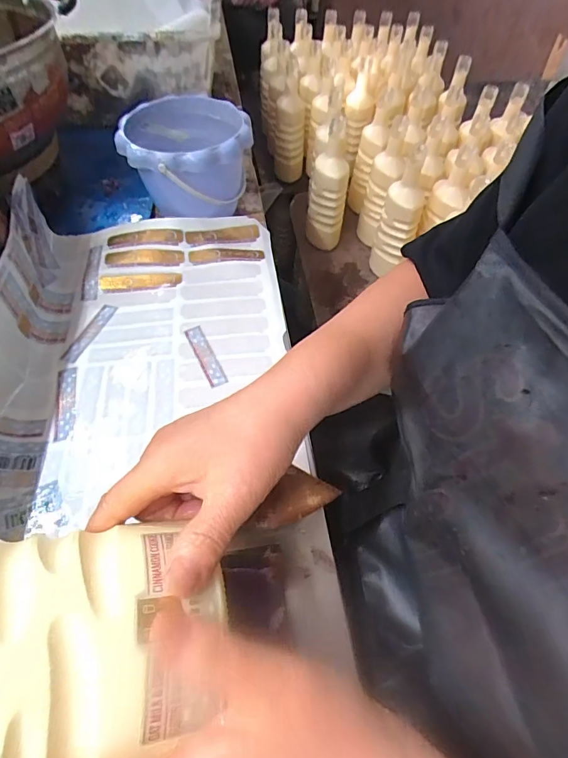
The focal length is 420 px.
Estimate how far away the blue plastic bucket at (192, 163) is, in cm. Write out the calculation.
Opposite edges: (114, 142), (253, 142)
True span ~ 17.7 cm
Span in pixels = 253 - 114 = 139 px
Depth = focal length * true span / span in pixels = 420 * 17.7 / 139 = 53.5 cm
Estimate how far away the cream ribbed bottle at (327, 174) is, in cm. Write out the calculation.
Opposite edges: (338, 114), (321, 250)
True span ~ 30.2 cm
Span in pixels = sqrt((338 - 321)**2 + (250 - 114)**2) = 137 px
Depth = focal length * true span / span in pixels = 420 * 30.2 / 137 = 92.6 cm
